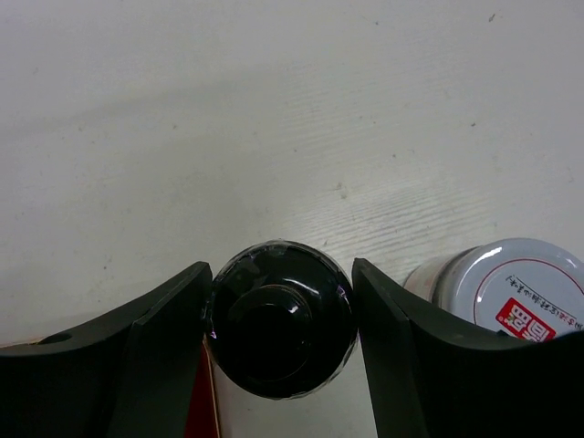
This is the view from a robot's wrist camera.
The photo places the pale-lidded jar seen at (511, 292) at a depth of 5.5 inches.
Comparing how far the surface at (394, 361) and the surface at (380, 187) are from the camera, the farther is the surface at (380, 187).
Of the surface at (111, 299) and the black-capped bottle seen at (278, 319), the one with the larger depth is the surface at (111, 299).
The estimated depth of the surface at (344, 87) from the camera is 10.5 inches.
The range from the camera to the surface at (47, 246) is 10.1 inches.
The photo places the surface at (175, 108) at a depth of 10.7 inches.
